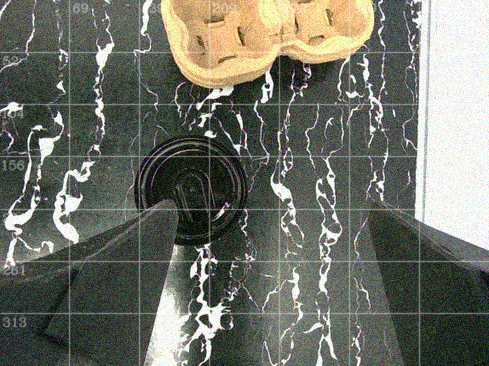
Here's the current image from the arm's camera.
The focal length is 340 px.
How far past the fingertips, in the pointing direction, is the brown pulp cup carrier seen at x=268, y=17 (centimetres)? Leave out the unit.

23.8

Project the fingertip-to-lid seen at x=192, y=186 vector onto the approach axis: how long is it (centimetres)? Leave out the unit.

8.8

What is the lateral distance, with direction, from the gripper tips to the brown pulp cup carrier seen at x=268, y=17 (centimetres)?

0.4 left

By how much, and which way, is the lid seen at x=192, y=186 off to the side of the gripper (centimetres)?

6.8 left

